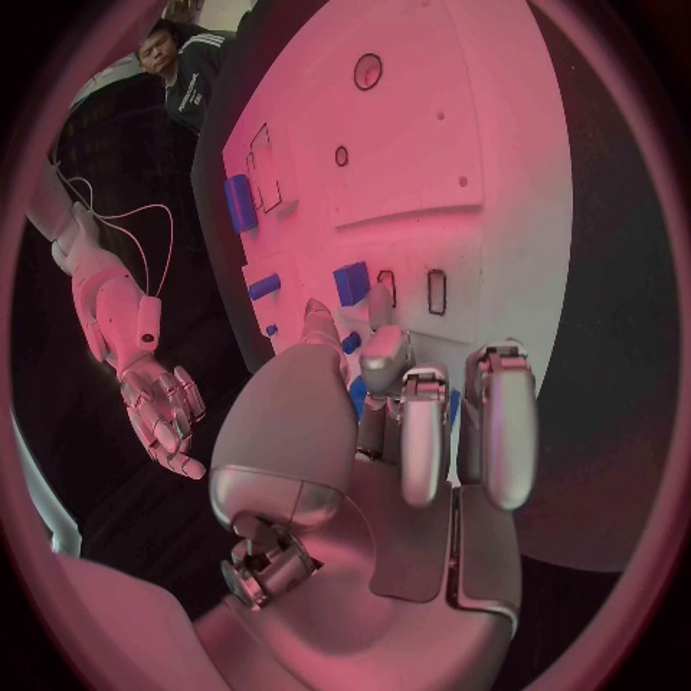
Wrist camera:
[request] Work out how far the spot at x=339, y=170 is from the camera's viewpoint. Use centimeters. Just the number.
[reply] 12.1
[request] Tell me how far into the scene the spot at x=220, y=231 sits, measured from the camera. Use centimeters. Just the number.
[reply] 33.6
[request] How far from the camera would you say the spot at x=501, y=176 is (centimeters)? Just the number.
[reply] 7.0
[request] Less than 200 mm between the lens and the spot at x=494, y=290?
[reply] yes
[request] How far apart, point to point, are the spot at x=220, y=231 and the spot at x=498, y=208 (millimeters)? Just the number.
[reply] 461
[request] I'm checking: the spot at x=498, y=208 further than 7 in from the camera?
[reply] no
